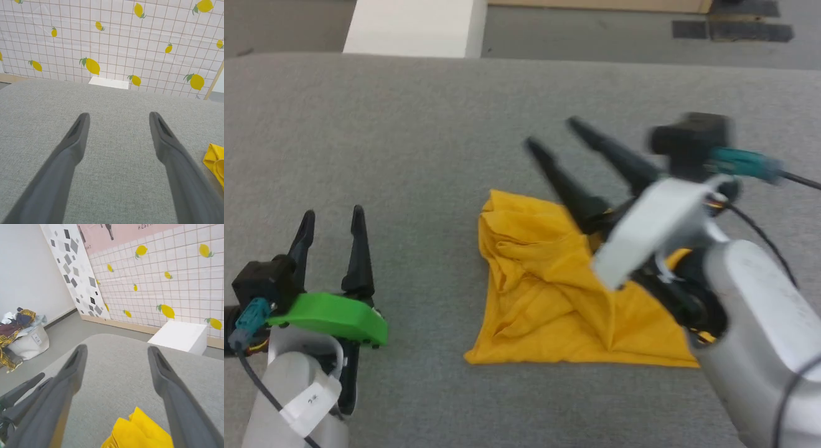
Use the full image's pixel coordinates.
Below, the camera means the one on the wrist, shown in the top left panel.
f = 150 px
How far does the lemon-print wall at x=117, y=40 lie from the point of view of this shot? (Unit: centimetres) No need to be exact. Roughly 75 centimetres from the viewpoint.
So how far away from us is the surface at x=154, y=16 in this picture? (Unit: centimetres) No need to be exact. Close to 67 centimetres.
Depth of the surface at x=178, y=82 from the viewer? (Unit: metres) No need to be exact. About 0.84 metres.
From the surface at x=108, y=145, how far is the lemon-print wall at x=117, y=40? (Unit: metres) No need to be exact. The distance is about 0.67 metres.
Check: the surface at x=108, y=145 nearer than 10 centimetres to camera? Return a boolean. false
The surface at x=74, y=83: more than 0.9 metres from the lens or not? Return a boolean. false
